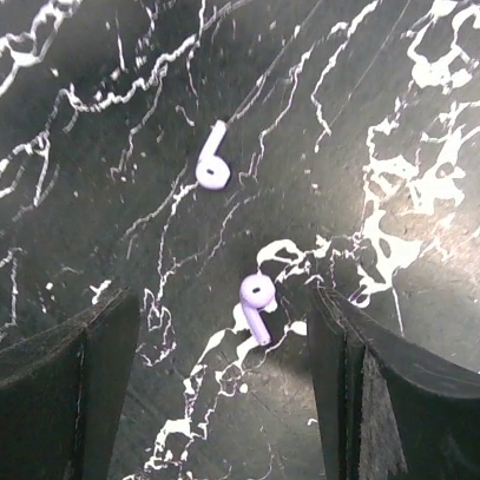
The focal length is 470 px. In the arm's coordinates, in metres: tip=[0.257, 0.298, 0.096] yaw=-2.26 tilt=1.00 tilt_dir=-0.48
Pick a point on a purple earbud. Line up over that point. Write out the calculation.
Purple earbud: pixel (258, 289)
Going straight down, the gripper lands at: (270, 292)
Gap right in the image ≈ -0.005 m
Gap up in the image ≈ 0.001 m
Image right, in the arm's axes = (cos(yaw), sin(yaw)) = (cos(-2.26), sin(-2.26)) = (-0.636, -0.772)
Image up, in the arm's axes = (-sin(yaw), cos(yaw)) = (0.772, -0.636)
Move = gap right × image right + gap up × image up = -0.005 × (-0.636, -0.772) + 0.001 × (0.772, -0.636) = (0.004, 0.003) m
Target = tip + move = (0.257, 0.298) + (0.004, 0.003) = (0.261, 0.301) m
Length of the move = √(0.004² + 0.003²) = 0.005 m
Lined up to begin with (within 0.02 m)? 0.005 < 0.02, so yes
